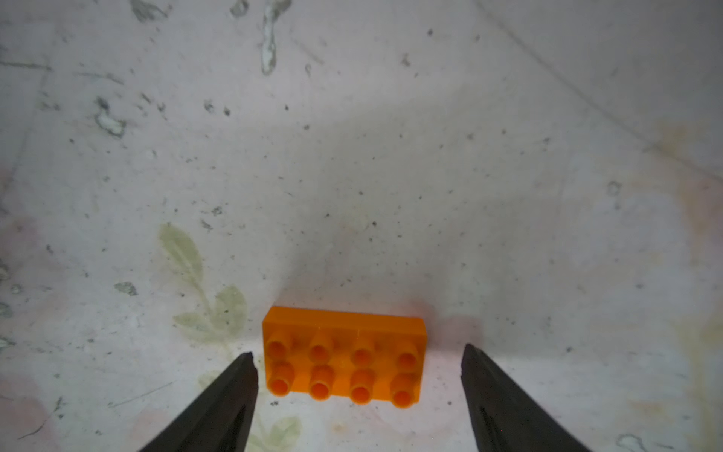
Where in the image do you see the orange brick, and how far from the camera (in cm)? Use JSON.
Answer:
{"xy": [343, 354], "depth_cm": 9.7}

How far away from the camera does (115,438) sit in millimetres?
133

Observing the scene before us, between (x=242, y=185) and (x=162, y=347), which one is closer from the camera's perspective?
(x=242, y=185)

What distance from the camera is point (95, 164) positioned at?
9.6 centimetres

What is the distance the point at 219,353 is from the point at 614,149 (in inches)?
6.70

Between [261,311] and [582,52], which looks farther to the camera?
[261,311]

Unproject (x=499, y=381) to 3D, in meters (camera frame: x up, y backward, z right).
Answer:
(-0.044, -0.075, 0.042)

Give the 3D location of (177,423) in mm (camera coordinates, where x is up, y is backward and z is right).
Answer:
(-47, -63, -45)

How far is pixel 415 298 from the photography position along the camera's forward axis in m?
0.101

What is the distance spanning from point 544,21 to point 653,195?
67 mm

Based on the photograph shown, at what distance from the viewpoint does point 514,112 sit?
0.271 feet

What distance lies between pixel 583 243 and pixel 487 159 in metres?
0.047

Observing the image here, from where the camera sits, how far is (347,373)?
9.8cm

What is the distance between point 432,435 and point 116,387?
155mm

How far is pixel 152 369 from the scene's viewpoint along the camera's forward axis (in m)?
0.120

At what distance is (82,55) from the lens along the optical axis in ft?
0.283

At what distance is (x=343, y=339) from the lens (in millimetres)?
96
